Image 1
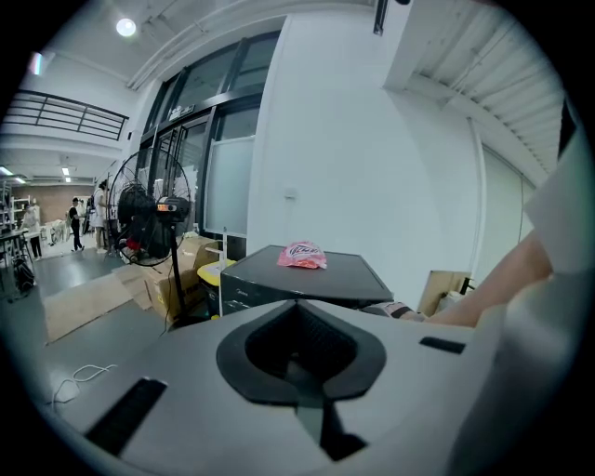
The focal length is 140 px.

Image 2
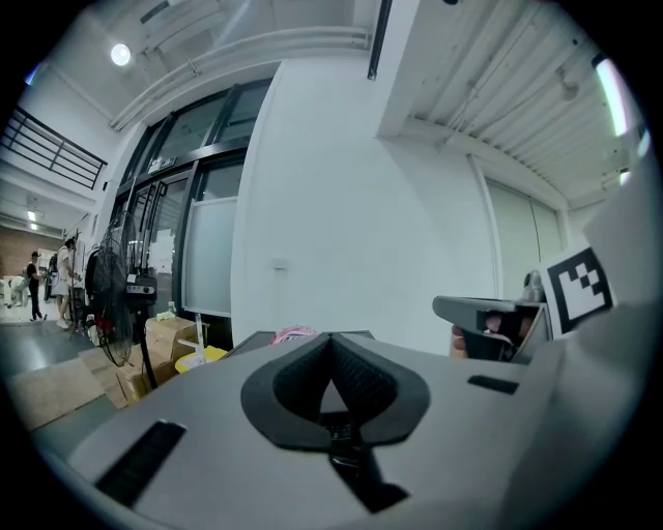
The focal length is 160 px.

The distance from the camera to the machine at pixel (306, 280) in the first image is four hundred seventy-five millimetres.
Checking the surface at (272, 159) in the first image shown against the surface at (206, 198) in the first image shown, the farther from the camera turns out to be the surface at (206, 198) in the first image shown.
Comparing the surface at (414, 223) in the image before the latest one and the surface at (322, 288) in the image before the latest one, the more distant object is the surface at (414, 223) in the image before the latest one.
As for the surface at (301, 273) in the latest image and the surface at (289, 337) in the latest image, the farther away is the surface at (301, 273) in the latest image.
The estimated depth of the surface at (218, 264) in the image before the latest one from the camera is one thousand one hundred seventy-six millimetres.
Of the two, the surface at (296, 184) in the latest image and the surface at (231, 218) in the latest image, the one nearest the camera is the surface at (296, 184) in the latest image.
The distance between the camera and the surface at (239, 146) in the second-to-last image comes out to one thousand five hundred twenty-one millimetres.
